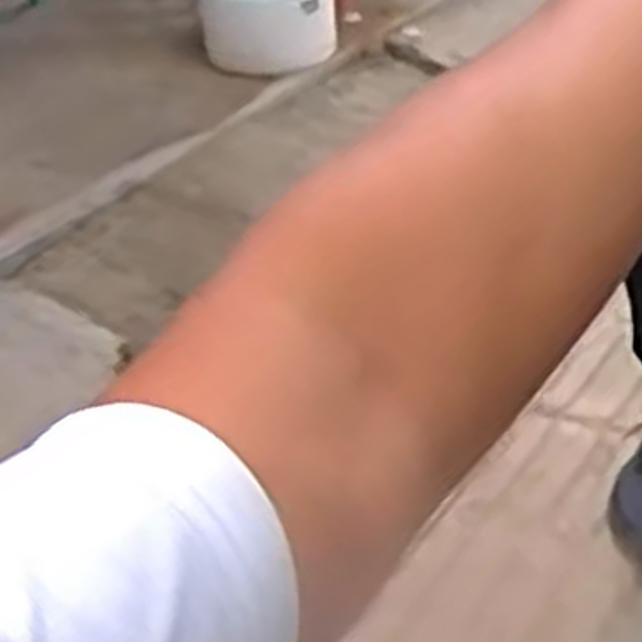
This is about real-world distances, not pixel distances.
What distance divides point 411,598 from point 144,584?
45.97 inches

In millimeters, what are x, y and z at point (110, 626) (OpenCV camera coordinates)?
(-38, 56, 236)

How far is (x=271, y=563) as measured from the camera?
0.26 metres

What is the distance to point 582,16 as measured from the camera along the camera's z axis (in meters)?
0.39

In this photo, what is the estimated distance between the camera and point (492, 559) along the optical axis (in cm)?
139.4

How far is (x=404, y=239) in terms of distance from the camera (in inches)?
12.92

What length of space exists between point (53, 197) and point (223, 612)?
1.85 m

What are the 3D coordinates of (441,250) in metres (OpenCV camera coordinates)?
(0.031, -0.018, 0.331)

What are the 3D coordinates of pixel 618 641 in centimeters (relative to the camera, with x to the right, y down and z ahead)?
(28.4, 30.6, 120.0)

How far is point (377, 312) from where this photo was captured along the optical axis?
32.3 centimetres

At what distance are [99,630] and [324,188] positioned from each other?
0.14 m

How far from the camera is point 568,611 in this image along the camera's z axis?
1.29 meters

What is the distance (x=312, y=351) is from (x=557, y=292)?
0.257 ft

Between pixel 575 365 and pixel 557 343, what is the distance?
1305 mm

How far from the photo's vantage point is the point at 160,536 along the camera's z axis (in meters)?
0.25

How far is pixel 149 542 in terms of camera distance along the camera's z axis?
0.25 meters

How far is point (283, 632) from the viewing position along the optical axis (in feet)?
0.87
